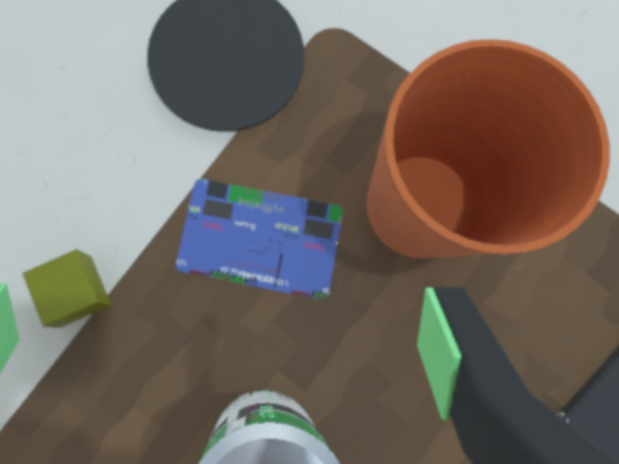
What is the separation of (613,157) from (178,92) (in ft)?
0.83

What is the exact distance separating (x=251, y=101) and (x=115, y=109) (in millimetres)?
80

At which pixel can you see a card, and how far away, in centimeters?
(259, 239), 33.9 centimeters

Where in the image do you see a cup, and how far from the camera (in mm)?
[487, 154], 319 mm

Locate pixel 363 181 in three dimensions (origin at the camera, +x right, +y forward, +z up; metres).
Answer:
(0.031, 0.351, 0.029)

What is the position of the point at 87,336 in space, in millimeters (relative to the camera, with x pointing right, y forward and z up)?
(-121, 322, -57)

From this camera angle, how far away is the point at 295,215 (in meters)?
0.34

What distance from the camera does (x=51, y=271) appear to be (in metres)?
0.30

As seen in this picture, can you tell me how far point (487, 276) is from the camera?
347 millimetres

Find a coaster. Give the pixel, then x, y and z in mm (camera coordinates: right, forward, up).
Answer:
(226, 56), at (-49, 353, 103)

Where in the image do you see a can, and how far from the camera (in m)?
(267,461), 0.193 m

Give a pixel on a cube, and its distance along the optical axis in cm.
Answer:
[66,288], 29.7 cm

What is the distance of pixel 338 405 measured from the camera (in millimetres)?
328

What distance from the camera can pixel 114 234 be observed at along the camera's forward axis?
1.094 ft

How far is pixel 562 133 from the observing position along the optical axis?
0.27m

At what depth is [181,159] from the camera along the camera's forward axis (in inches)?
13.55

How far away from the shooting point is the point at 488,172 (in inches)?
12.80
